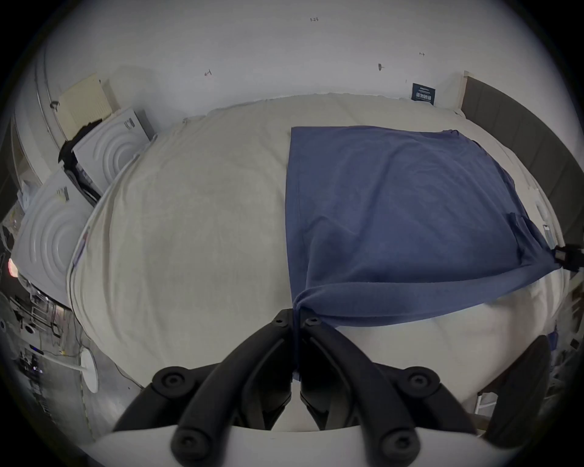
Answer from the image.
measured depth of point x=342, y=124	0.390 meters.
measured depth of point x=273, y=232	0.224 meters.
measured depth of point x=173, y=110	0.815 meters.
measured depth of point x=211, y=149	0.402 meters.
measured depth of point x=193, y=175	0.338 meters.
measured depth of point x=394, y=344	0.133 meters.
